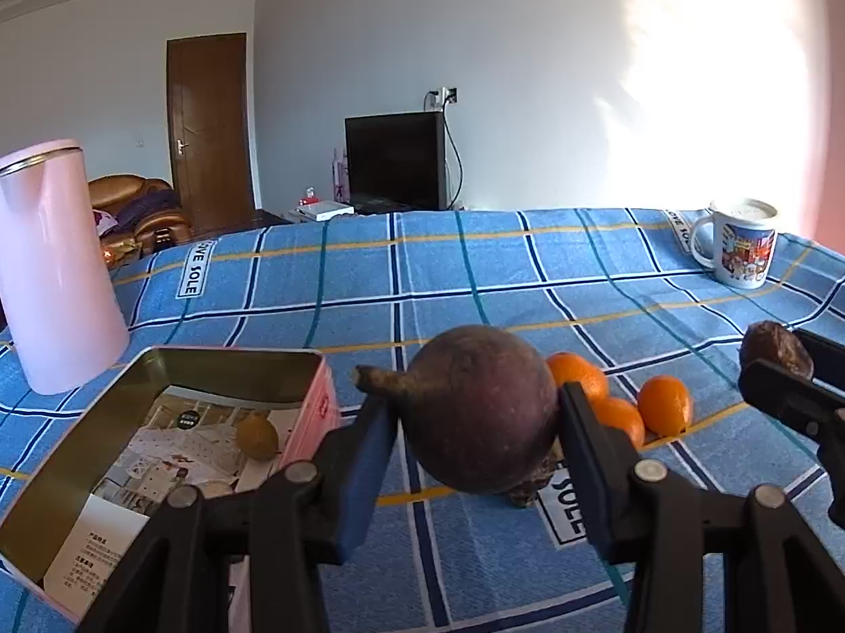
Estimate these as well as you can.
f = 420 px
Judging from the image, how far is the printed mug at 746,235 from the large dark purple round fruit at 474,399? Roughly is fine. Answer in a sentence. The straight-line distance between the printed mug at 746,235 and the large dark purple round fruit at 474,399 is 45 cm.
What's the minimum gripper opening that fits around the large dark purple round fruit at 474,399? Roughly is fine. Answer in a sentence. From the image, the width of the large dark purple round fruit at 474,399 is estimated at 4 cm.
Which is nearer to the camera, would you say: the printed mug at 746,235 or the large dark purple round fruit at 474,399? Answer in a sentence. Weighing the printed mug at 746,235 against the large dark purple round fruit at 474,399 for camera distance, the nearer is the large dark purple round fruit.
